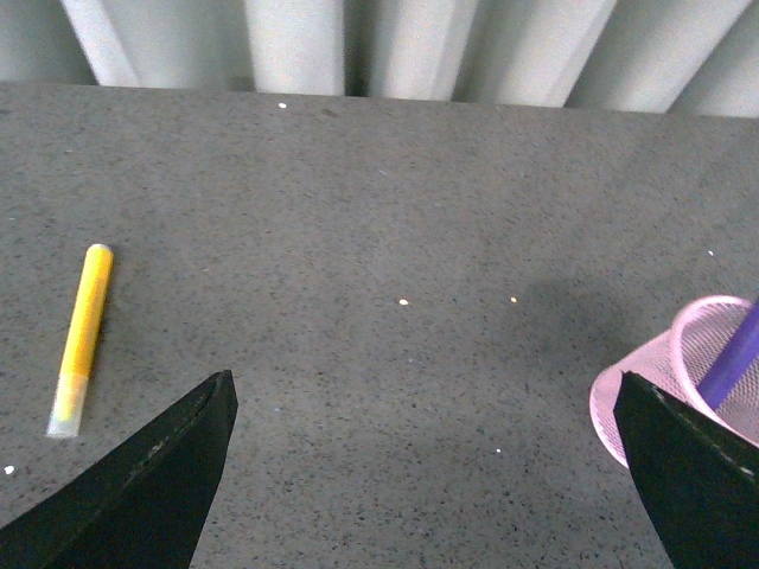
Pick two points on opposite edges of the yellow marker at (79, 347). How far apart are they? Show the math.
Actual size: about 13.1 cm
Endpoints: (61, 436), (102, 245)
Size in the image = sqrt((102 - 61)^2 + (436 - 245)^2) = 195 px
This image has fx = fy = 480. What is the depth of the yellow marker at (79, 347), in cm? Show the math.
Depth = focal length * actual size / size in the image = 480 * 13.1 / 195 = 32.2 cm
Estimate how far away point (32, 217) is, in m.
0.352
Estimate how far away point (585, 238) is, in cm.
39.9
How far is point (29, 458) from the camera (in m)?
0.266
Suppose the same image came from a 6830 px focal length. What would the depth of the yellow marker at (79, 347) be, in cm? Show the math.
Depth = focal length * actual size / size in the image = 6830 * 13.1 / 195 = 458.8 cm
